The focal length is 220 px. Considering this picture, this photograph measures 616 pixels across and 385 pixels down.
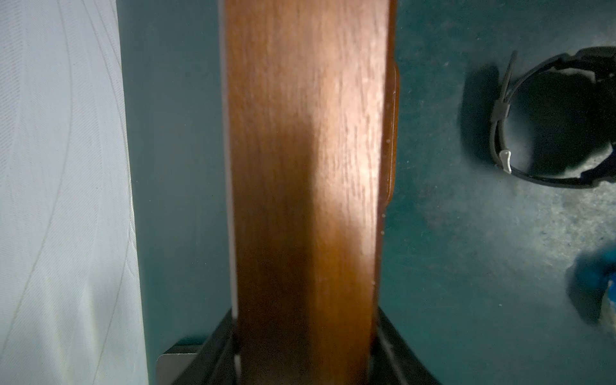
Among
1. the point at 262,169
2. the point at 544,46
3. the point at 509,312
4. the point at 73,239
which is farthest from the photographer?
the point at 73,239

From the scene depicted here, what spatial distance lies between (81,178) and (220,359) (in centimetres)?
39.5

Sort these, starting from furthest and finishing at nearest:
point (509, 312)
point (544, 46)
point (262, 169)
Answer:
point (509, 312) > point (544, 46) > point (262, 169)

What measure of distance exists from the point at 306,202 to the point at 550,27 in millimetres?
202

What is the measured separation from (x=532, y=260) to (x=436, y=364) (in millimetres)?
115

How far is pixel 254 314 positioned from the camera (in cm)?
6.7

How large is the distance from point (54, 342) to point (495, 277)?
522 mm

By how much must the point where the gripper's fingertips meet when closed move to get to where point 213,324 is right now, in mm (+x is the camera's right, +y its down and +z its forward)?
(-132, 138, 219)

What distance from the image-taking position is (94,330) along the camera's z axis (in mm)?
331

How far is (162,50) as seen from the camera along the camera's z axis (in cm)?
28.4

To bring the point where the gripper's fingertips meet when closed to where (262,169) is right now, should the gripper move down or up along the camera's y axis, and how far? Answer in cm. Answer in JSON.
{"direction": "up", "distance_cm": 5.5}

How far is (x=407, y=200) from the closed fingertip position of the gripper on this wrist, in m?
0.132

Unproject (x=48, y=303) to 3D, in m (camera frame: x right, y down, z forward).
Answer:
(-0.344, 0.149, 0.290)

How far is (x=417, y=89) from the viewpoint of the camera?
172 millimetres

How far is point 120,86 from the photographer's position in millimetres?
348

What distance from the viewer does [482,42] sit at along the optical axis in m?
0.152

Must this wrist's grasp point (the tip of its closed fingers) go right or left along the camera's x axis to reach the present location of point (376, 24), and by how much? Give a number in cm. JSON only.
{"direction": "right", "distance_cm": 1.8}

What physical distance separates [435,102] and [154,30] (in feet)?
1.147

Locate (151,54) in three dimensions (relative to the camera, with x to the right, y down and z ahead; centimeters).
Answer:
(-20.7, -16.8, 29.3)

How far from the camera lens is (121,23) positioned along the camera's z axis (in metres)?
0.311

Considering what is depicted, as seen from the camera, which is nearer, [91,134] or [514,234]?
[514,234]

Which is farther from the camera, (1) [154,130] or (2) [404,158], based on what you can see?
(1) [154,130]

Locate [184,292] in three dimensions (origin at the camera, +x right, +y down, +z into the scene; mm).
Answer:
(-183, 152, 331)

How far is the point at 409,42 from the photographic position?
17.0 cm

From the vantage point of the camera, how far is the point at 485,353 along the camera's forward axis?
17.6 centimetres

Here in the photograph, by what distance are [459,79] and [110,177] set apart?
0.466m

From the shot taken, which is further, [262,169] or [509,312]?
[509,312]
